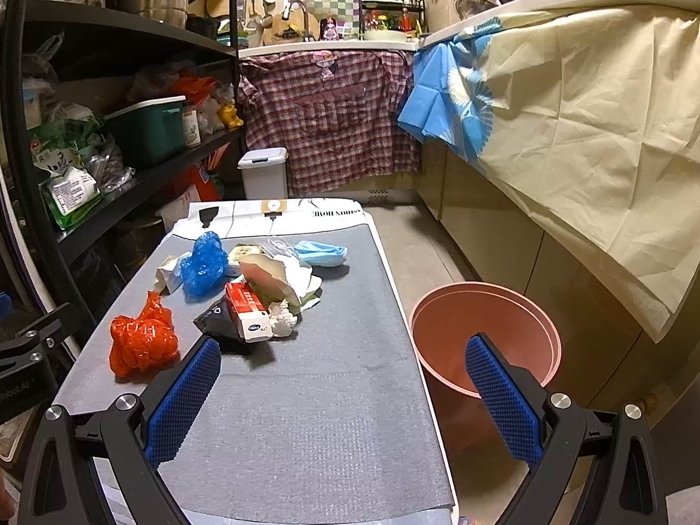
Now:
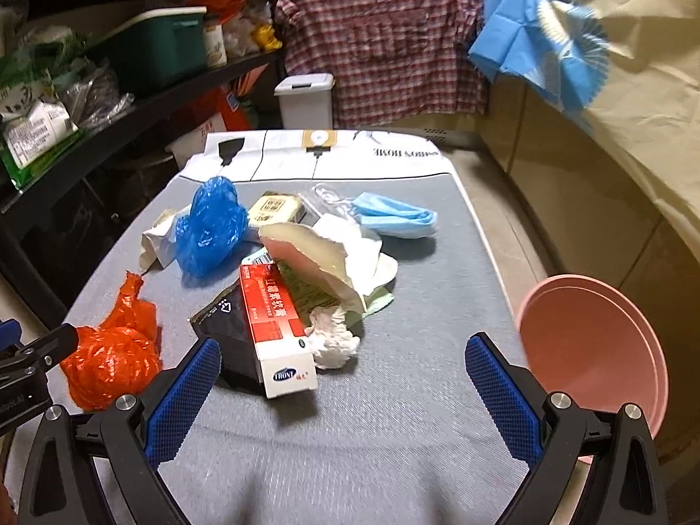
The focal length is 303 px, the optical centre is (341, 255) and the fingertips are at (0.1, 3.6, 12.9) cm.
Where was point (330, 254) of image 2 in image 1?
[280, 269]
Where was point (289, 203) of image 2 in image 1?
[253, 249]
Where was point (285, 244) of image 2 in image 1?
[253, 265]
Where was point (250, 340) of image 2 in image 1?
[235, 319]
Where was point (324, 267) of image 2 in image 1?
[276, 276]
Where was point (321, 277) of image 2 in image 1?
[274, 285]
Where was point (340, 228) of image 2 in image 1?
[286, 261]
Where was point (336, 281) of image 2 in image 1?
[282, 284]
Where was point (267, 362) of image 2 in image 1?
[245, 321]
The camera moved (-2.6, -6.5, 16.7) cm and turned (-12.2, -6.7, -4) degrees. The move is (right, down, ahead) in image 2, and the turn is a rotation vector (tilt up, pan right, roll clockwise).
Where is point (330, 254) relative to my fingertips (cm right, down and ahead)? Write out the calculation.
Same point in image 1: (280, 269)
Lens distortion: small
Corrected for the turn = (280, 269) rotated by (12.2, 6.7, 4) degrees = (317, 201)
Parallax in y = 201 - 254 = -53 px
Pixels from centre = 201 - 255 = -54 px
Depth = (focal length * move down - pixels from centre * move ahead) / parallax = (303 * (-6.5) - (-54) * 16.7) / (-53) = (-1969.5 - (-901.8)) / (-53) = -1067.7 / (-53) = 20.1 cm
Right of the camera = (x - centre x) * depth / focal length = (330 - 341) * 20.1 / 303 = -0.7 cm
Down from the camera = (y - centre y) * depth / focal length = (254 - 255) * 20.1 / 303 = -0.1 cm
Offset = (right, down, depth) - fingertips = (-0.7, -0.1, 20.1) - (0.1, 3.6, 12.9) = (-0.8, -3.7, 7.2) cm
Is that point where the fingertips would close? no
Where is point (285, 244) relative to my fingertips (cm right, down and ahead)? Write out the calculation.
Same point in image 1: (253, 265)
Lens distortion: small
Corrected for the turn = (253, 265) rotated by (12.2, 6.7, 4) degrees = (291, 196)
Parallax in y = 196 - 244 = -48 px
Pixels from centre = 196 - 255 = -59 px
Depth = (focal length * move down - pixels from centre * move ahead) / parallax = (303 * (-6.5) - (-59) * 16.7) / (-48) = (-1969.5 - (-985.3)) / (-48) = -984.2 / (-48) = 20.5 cm
Right of the camera = (x - centre x) * depth / focal length = (285 - 341) * 20.5 / 303 = -3.8 cm
Down from the camera = (y - centre y) * depth / focal length = (244 - 255) * 20.5 / 303 = -0.7 cm
Offset = (right, down, depth) - fingertips = (-3.8, -0.7, 20.5) - (0.1, 3.6, 12.9) = (-3.9, -4.3, 7.6) cm
Is that point where the fingertips would close? no
